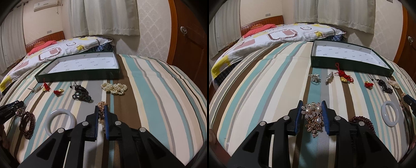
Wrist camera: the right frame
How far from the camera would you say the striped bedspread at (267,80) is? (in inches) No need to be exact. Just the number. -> 7
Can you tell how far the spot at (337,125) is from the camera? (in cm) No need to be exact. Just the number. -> 7
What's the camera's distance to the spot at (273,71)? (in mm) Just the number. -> 214
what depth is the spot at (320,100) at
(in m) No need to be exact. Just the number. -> 0.15
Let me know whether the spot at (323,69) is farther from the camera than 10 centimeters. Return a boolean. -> true
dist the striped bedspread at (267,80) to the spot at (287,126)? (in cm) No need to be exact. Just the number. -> 16
